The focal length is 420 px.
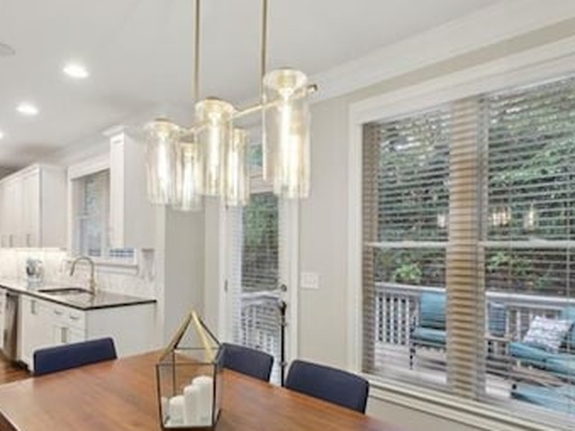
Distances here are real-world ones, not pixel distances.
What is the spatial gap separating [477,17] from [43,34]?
252 centimetres

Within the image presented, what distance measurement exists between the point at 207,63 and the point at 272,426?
2446 mm

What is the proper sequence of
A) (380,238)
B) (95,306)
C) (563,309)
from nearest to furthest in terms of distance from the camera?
(563,309), (380,238), (95,306)

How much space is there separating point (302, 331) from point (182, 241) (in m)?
1.50

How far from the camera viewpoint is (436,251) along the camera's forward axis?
256 centimetres

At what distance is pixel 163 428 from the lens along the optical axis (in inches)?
55.7

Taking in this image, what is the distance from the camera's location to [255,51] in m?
2.87

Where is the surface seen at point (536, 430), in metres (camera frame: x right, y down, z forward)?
(1.24, 1.07, 2.03)

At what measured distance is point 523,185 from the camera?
222 cm

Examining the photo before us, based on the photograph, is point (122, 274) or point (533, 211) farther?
point (122, 274)

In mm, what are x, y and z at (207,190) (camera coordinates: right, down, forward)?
(-303, -87, 1607)

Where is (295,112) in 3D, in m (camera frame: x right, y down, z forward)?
(0.03, -0.34, 1.45)

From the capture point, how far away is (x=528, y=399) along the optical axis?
215cm

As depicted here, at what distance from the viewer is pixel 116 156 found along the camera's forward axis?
13.1 feet

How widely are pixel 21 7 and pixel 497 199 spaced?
2.76m

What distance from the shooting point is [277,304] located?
3366 millimetres

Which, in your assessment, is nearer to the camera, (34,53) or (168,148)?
(168,148)

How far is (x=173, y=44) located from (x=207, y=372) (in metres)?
2.09

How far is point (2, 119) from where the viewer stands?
14.2ft

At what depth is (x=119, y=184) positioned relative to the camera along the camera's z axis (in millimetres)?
3908

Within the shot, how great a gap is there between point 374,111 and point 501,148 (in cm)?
85

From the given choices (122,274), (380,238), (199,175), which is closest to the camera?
(199,175)

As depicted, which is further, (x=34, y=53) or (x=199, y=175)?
(x=34, y=53)
